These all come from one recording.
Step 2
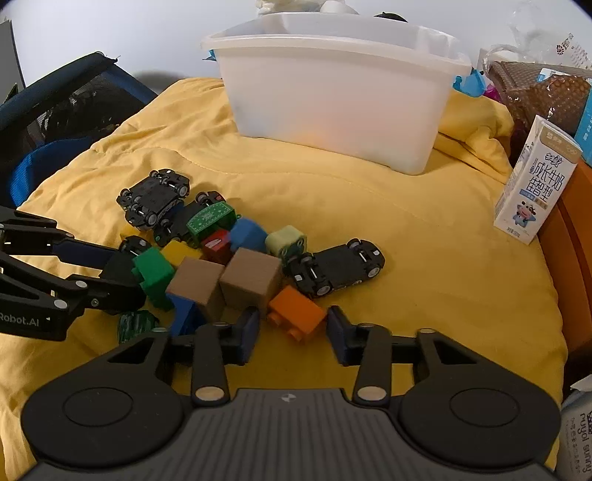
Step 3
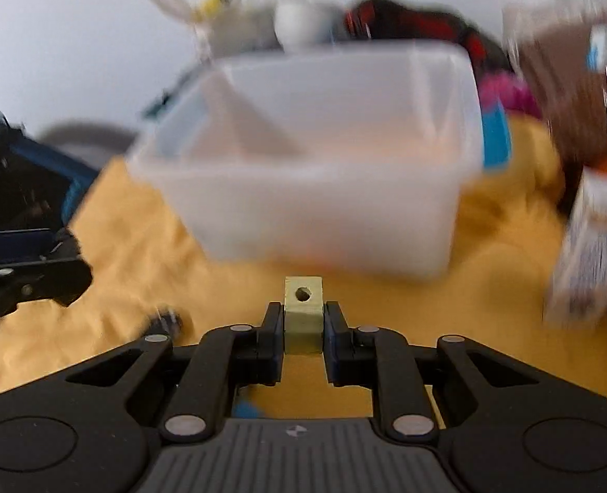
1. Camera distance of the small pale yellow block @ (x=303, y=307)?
about 13.0 centimetres
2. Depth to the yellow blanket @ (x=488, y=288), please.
about 29.2 centimetres
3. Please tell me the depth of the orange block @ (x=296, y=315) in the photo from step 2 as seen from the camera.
about 15.1 centimetres
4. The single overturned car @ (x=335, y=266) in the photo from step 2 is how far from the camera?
about 17.7 centimetres
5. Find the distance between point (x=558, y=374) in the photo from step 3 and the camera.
about 22.1 centimetres
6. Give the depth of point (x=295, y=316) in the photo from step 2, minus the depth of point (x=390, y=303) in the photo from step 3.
-15.5 centimetres
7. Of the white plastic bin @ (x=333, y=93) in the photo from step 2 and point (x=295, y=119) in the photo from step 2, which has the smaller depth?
the white plastic bin @ (x=333, y=93) in the photo from step 2
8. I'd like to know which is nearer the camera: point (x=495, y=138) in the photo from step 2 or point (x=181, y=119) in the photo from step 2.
point (x=495, y=138) in the photo from step 2
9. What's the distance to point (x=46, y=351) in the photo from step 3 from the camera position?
about 31.4 centimetres
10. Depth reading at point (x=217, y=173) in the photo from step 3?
about 25.1 centimetres
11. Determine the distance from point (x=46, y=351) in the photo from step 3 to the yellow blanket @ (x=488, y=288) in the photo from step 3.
about 41.3 centimetres
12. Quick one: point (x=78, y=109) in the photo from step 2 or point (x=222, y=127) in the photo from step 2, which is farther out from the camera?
point (x=78, y=109) in the photo from step 2
